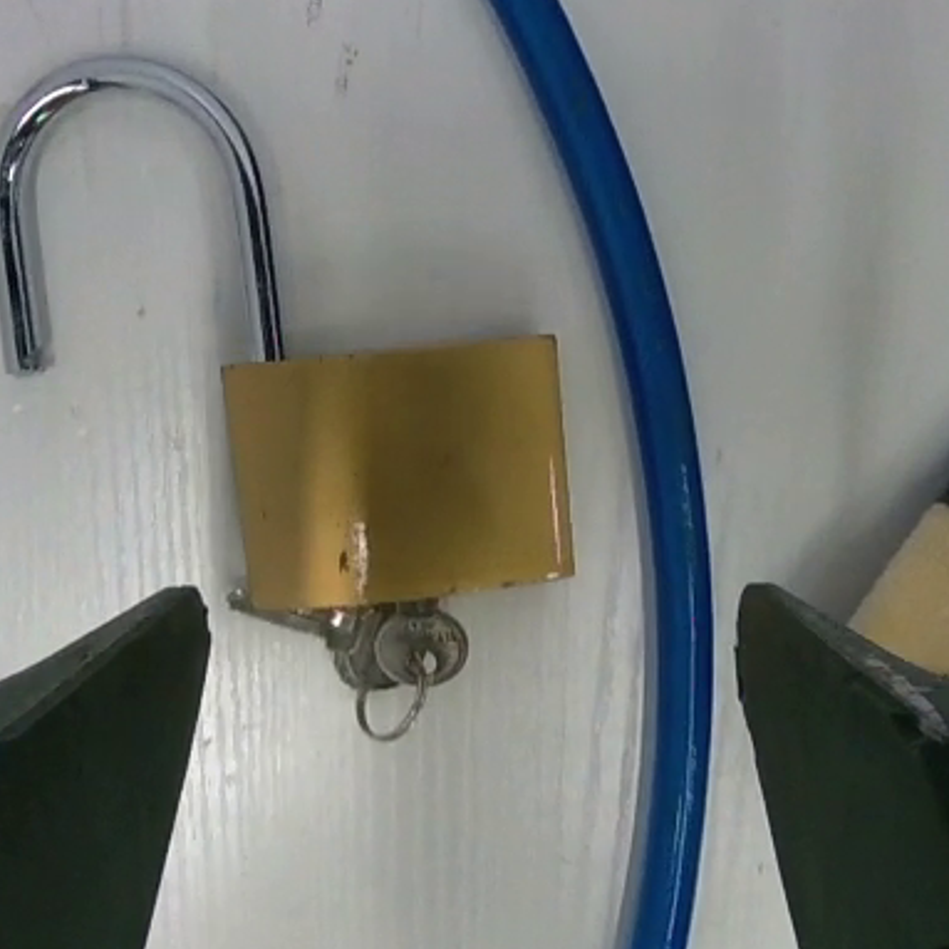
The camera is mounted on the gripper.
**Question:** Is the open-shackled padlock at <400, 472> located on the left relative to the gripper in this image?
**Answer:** yes

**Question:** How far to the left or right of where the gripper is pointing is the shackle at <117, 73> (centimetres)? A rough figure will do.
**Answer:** 7cm left, approximately.

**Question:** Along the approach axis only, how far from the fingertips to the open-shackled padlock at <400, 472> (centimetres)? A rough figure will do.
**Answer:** About 4cm.

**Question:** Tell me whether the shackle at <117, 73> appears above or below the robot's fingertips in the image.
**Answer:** The shackle at <117, 73> appears above the robot's fingertips in the image.

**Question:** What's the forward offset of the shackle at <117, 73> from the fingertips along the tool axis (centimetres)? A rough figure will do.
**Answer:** Approximately 10cm.

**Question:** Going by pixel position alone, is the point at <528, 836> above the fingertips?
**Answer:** No.

